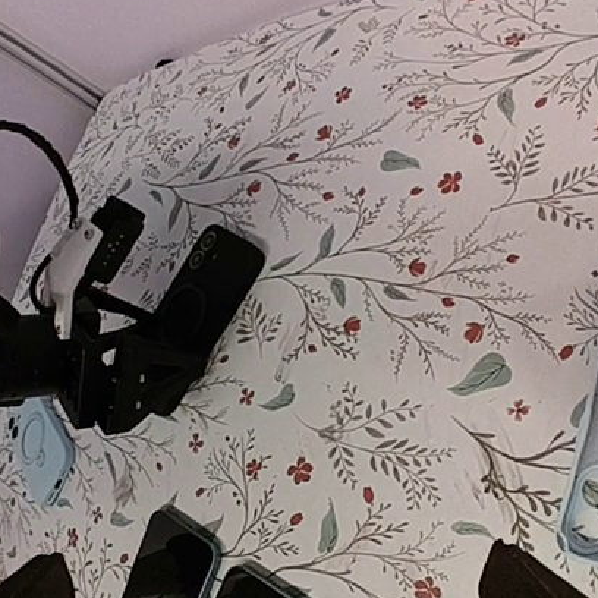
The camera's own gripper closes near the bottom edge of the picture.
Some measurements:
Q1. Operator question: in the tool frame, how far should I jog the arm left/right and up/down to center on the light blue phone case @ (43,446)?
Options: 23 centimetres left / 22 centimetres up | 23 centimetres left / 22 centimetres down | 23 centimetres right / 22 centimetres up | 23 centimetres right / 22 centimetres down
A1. 23 centimetres left / 22 centimetres down

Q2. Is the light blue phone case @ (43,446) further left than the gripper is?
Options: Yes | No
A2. Yes

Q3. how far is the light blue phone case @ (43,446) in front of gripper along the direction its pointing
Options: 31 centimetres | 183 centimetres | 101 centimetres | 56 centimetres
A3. 31 centimetres

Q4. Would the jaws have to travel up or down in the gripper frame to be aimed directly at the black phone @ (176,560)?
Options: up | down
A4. down

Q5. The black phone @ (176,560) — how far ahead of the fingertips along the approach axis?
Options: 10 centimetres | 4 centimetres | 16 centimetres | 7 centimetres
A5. 16 centimetres

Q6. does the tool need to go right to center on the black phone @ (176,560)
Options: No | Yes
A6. No

